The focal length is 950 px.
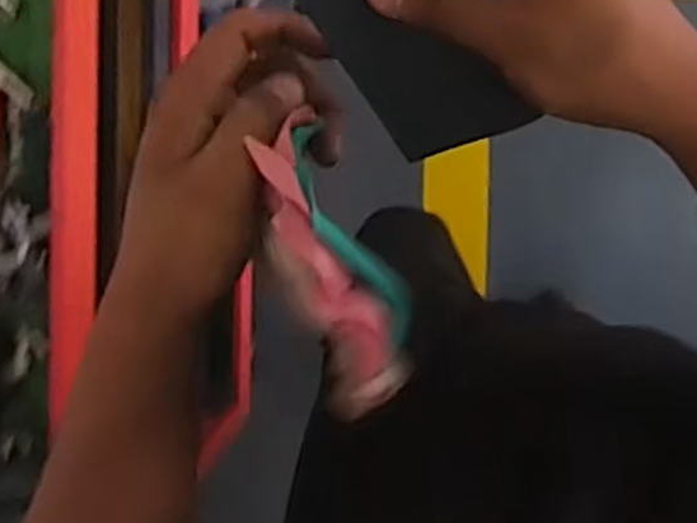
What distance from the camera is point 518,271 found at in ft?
4.962

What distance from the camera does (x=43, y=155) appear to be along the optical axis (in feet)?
2.680

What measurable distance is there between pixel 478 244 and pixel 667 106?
1.191m

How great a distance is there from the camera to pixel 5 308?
2.825 feet

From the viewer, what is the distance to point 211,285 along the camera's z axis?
0.399 m

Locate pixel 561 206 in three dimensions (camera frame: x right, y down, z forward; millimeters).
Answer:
(338, -86, 1469)

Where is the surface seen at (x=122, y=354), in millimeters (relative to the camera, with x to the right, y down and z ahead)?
(-94, 38, 426)

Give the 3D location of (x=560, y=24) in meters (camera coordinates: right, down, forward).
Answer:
(0.076, -0.085, 0.327)

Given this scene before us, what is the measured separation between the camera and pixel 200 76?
1.293 feet

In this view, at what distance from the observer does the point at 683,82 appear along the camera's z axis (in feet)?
1.077

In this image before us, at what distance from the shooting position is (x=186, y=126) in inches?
15.36

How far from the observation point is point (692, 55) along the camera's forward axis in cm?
33.0

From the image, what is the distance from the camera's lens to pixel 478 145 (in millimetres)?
1478

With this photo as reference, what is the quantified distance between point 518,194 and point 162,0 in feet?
2.158

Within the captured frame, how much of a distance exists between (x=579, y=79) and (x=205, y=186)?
15.3cm
